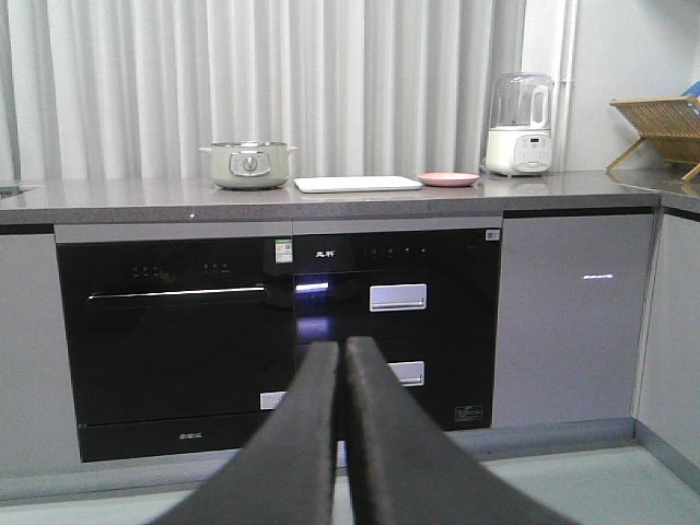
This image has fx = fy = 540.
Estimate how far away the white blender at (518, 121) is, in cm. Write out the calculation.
Actual span: about 36.2 cm
Edges: (518, 72), (518, 174)
Span in pixels = 174 - 72 = 102 px
Distance = focal length * actual span / span in pixels = 540 * 36.2 / 102 = 191.6 cm
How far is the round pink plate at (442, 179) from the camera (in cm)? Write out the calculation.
Actual span: about 17.5 cm
Edges: (420, 179), (477, 179)
Span in pixels = 477 - 420 = 57 px
Distance = focal length * actual span / span in pixels = 540 * 17.5 / 57 = 165.8 cm
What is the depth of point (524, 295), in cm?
156.7
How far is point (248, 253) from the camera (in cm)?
143.1
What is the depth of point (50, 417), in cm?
144.9
